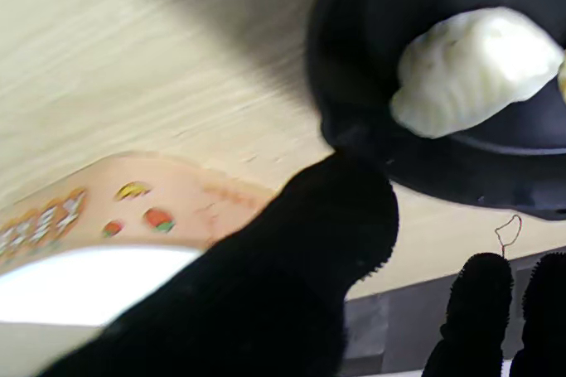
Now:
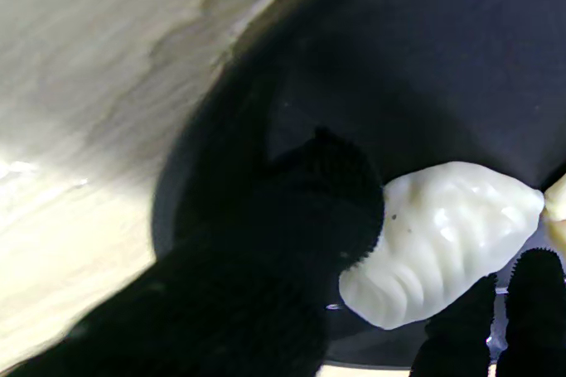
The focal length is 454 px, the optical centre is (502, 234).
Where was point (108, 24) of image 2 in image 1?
out of view
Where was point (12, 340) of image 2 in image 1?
[109, 133]
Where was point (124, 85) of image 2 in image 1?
out of view
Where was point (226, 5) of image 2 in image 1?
out of view
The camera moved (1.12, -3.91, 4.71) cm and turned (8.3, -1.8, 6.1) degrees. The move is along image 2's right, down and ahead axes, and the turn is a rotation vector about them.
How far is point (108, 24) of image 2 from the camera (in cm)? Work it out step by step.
Same point in image 1: out of view, so can't triangulate
Depth: about 8.1 cm
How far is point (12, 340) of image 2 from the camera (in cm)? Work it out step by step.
Same point in image 1: (109, 133)
Lens distortion: too large to triangulate
Depth: about 17.7 cm
